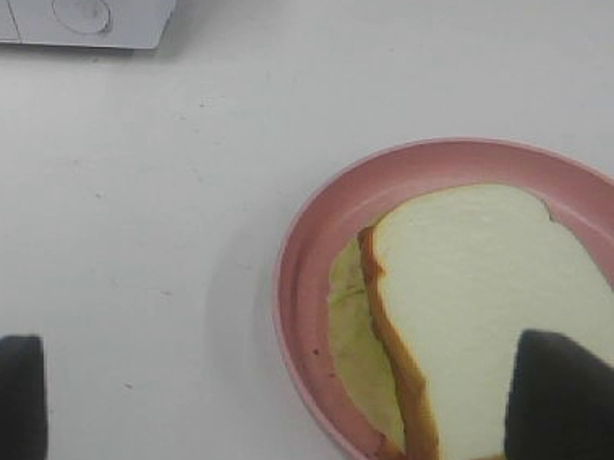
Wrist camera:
Prompt: Could you tell me how far apart point (x=365, y=455) and the sandwich at pixel (x=472, y=308) really are?
a: 13.3 cm b: 7.8 cm c: 22.6 cm
Response: b

Prompt: What is the depth value of the sandwich at pixel (x=472, y=308)?
a: 35.8 cm b: 71.9 cm c: 25.3 cm d: 50.8 cm
Response: a

Prompt: I need the depth offset of point (x=180, y=316) relative to point (x=613, y=353), please.
a: 6.8 cm b: 4.4 cm
Response: a

Prompt: quick q: point (x=608, y=251) under 18 cm from the cam?
a: No b: Yes
Response: a

Prompt: Which has the larger depth value, point (x=140, y=216) or point (x=365, y=455)?
a: point (x=140, y=216) b: point (x=365, y=455)
Response: a

Prompt: Taking 30 cm as the threshold, is point (x=44, y=39) beyond it from the camera?
a: Yes b: No
Response: a

Prompt: Distance of point (x=326, y=185) from the lens?
a: 82.0 cm b: 42.8 cm c: 22.3 cm d: 157.2 cm
Response: b

